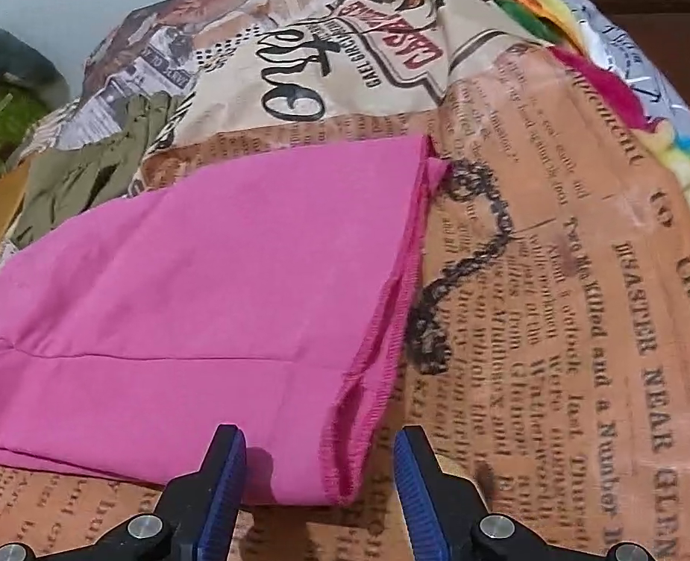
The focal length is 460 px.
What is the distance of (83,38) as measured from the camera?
136.3cm

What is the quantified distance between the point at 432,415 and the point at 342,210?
0.380 ft

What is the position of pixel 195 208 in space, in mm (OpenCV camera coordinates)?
(-83, -42, 247)

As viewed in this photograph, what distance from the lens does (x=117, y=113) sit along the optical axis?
646 mm

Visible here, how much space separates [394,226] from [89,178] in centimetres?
46.1

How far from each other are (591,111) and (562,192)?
0.071 m

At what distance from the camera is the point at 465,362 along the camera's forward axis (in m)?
0.185

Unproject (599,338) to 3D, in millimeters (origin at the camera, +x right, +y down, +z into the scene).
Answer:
(112, 23, 179)

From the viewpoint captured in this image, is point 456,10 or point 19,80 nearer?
point 456,10

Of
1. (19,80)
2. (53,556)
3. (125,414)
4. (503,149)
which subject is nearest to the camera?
(53,556)

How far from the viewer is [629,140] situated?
8.85 inches

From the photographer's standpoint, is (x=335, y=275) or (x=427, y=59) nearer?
(x=335, y=275)

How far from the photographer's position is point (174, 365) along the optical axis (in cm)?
16.2

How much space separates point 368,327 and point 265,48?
387 mm

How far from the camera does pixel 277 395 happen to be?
0.142 meters

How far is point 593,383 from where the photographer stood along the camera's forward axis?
0.555 feet

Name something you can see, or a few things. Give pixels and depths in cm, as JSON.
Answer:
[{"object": "pink pants", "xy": [196, 319], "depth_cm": 18.3}]

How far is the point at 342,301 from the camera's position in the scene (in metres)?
0.176
